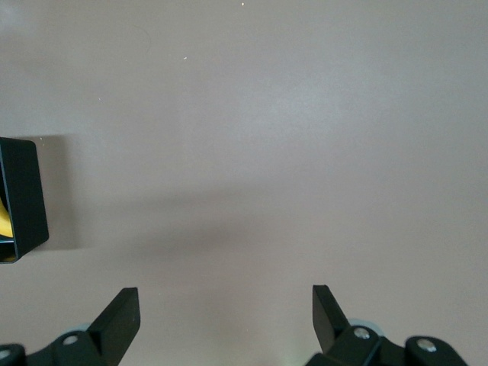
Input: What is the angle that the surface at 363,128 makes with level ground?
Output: around 0 degrees
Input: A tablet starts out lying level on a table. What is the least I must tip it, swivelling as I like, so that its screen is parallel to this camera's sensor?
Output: around 8 degrees
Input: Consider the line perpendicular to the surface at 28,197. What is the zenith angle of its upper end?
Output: around 81 degrees
